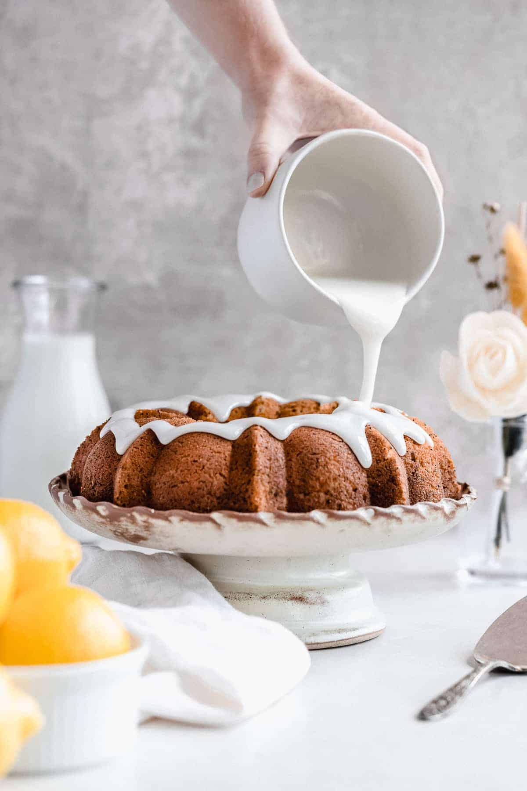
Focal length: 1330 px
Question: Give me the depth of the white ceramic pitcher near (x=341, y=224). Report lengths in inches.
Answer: 38 inches

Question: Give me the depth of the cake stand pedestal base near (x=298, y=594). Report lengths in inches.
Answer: 33 inches

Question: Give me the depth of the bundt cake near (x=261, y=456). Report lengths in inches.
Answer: 33 inches

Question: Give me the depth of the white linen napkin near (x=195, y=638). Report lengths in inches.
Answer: 29 inches

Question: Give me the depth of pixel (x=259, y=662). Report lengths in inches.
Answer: 29 inches

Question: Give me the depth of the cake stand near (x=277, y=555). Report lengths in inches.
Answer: 32 inches

